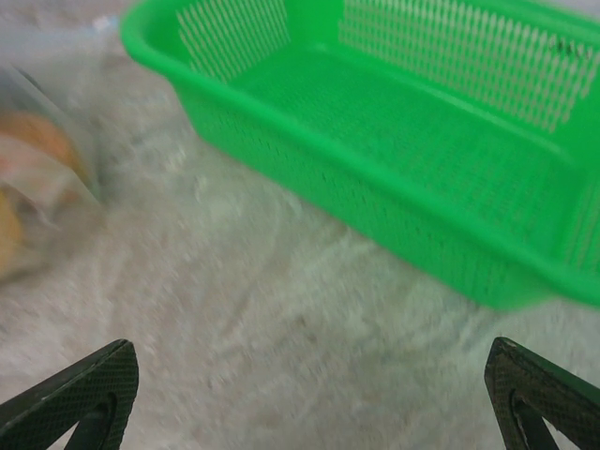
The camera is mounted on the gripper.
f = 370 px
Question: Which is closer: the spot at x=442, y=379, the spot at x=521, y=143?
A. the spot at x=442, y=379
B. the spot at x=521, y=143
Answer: A

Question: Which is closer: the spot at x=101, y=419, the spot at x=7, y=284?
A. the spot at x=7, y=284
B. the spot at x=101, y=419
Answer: B

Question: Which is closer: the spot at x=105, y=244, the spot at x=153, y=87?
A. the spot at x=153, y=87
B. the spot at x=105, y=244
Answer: B

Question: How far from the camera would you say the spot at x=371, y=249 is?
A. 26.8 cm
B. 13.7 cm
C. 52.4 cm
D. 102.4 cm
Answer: A

